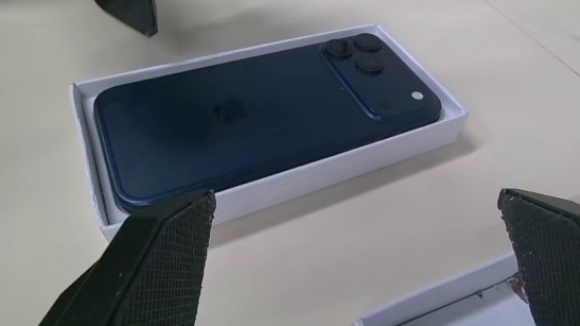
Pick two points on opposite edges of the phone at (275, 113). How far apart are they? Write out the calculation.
Real size: about 15.7 cm
Edge pixels: (103, 154), (420, 80)
Size in the image = sqrt((420 - 103)^2 + (154 - 80)^2) = 326 px
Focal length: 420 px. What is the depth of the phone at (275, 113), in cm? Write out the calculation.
Distance from the camera = focal length * real size / size in the image = 420 * 15.7 / 326 = 20.2 cm
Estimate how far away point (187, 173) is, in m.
0.172
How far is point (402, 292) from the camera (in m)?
0.161
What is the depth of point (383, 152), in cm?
19.5
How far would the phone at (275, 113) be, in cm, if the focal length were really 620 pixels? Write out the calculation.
Distance from the camera = focal length * real size / size in the image = 620 * 15.7 / 326 = 29.9 cm
